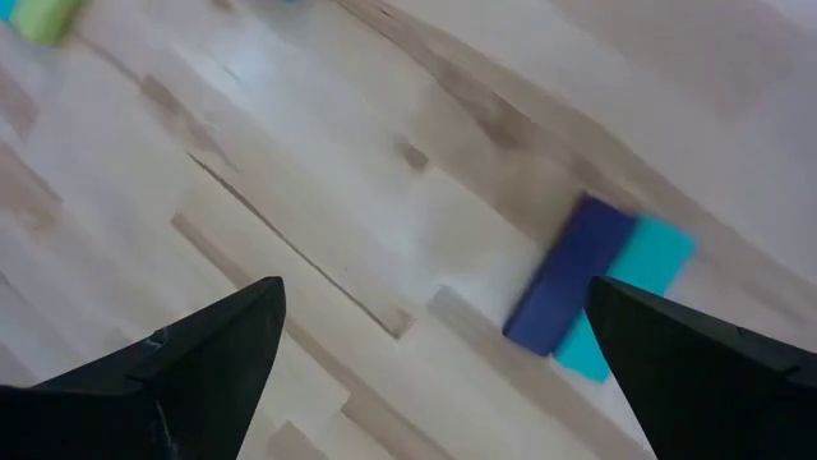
Where should a robot be, right or left of the yellow-green block at 41,27, to push it away from the side edge of the picture it's nearest?
=> left
Would you be wrong to say the blue-purple block at 596,231 is in neither the centre nor the left of the picture?
=> no
In pixel coordinates where y counts downward from the top row, which of the blue-purple block at 596,231 or the yellow-green block at 41,27 has the larger y value?
=> the blue-purple block
Which direction, right or left as seen by the camera, moves the blue-purple block at 596,231 horizontally farther from the yellow-green block at 41,27?
=> right
